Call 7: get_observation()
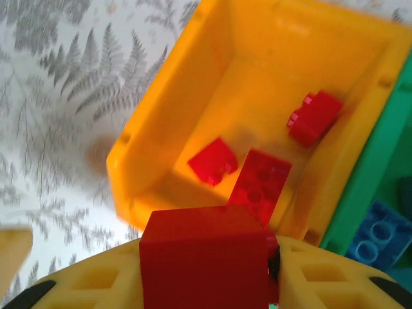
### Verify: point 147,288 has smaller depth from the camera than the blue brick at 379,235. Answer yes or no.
yes

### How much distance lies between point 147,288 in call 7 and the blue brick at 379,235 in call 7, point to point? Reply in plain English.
approx 0.161 meters

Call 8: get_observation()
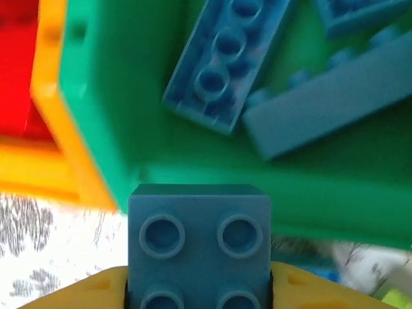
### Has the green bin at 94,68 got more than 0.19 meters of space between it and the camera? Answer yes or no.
no

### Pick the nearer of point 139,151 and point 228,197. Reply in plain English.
Point 228,197 is nearer.

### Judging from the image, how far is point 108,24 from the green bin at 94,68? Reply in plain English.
Estimated: 0.015 meters.

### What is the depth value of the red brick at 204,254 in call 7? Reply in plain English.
Roughly 0.069 meters from the viewpoint.

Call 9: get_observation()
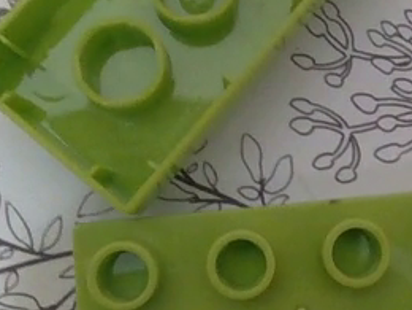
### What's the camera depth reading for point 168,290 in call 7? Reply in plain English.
Depth: 0.069 meters.

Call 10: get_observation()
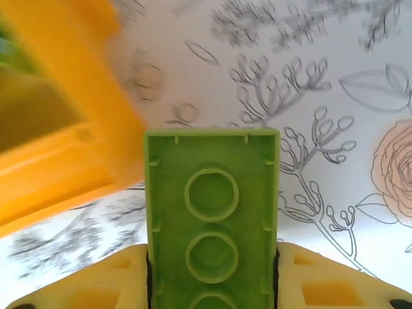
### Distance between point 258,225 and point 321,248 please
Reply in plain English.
Looks like 0.059 meters.

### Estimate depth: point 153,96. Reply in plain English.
Point 153,96 sits about 0.126 meters away.

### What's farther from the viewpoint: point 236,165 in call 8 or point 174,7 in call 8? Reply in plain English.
The farther one is point 174,7 in call 8.

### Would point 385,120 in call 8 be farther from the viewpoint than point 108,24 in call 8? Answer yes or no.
yes

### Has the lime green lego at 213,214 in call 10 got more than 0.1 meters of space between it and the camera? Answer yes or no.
no

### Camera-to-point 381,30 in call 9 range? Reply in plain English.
That's 0.101 meters.

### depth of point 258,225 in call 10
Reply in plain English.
It's roughly 0.081 meters from the lens.

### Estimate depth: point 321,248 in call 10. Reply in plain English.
Point 321,248 in call 10 sits about 0.128 meters away.

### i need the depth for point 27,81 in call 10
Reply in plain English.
About 0.126 meters.

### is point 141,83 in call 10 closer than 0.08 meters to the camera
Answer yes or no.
no

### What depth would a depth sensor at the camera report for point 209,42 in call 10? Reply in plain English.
It's 0.123 meters away.

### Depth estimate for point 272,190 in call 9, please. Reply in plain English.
Its depth is about 0.099 meters.

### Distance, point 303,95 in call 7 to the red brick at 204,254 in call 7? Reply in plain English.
Best guess: 0.180 meters.

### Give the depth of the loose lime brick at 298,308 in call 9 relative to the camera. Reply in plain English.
Roughly 0.086 meters.

